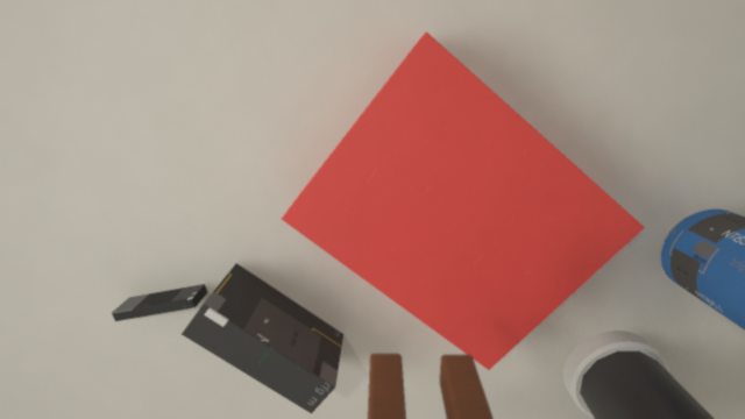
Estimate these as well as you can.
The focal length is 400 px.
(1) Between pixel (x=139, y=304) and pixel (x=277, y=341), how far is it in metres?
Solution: 0.14 m
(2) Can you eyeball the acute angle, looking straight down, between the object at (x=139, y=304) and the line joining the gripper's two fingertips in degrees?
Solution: 12 degrees
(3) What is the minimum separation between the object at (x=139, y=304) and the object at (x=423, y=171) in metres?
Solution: 0.12 m
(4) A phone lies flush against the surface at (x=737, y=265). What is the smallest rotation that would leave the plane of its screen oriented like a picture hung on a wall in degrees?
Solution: 0 degrees
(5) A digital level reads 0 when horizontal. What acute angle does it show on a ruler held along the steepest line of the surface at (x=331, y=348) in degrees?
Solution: 90 degrees
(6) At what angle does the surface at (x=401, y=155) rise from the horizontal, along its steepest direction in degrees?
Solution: 0 degrees
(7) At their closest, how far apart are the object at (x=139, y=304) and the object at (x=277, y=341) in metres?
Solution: 0.01 m
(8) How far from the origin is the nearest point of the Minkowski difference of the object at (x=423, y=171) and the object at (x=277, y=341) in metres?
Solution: 0.08 m
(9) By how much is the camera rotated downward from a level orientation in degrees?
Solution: 72 degrees
